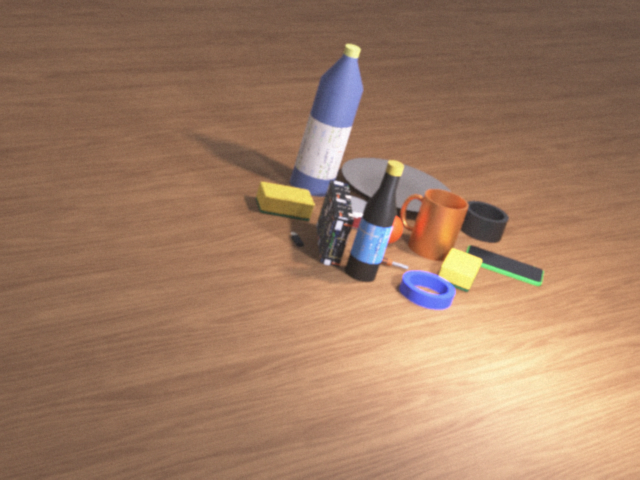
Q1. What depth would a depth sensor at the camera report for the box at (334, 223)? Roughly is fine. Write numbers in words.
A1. ten feet

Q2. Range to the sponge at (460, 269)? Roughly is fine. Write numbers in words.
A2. eleven feet

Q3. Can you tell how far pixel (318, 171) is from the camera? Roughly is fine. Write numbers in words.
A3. eleven feet

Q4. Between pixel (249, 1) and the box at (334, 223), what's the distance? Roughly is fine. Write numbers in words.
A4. five feet

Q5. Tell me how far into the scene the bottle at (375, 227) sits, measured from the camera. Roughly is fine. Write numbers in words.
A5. ten feet

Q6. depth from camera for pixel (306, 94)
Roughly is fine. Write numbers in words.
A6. thirteen feet

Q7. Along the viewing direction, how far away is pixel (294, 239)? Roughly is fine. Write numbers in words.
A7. eleven feet

